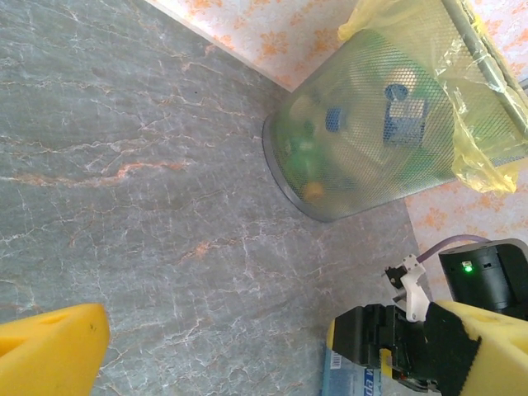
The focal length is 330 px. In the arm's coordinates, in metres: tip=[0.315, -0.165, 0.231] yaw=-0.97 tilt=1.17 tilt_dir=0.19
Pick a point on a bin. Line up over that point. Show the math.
Bin: pixel (415, 106)
Spot straight below the gripper: (61, 365)
Gap right in the image ≈ 0.204 m
Gap up in the image ≈ 0.231 m
Image right, in the arm's axes = (cos(yaw), sin(yaw)) = (cos(-0.97), sin(-0.97)) = (0.565, -0.825)
Image up, in the arm's axes = (-sin(yaw), cos(yaw)) = (0.825, 0.565)
Move = gap right · image right + gap up · image up = 0.204 · (0.565, -0.825) + 0.231 · (0.825, 0.565) = (0.306, -0.038) m
Goal = tip + move = (0.315, -0.165) + (0.306, -0.038) = (0.621, -0.203) m
Length of the move = √(0.306² + (-0.038)²) = 0.308 m
Lined up before moving (within 0.02 m)? 0.308 ≥ 0.02, so no
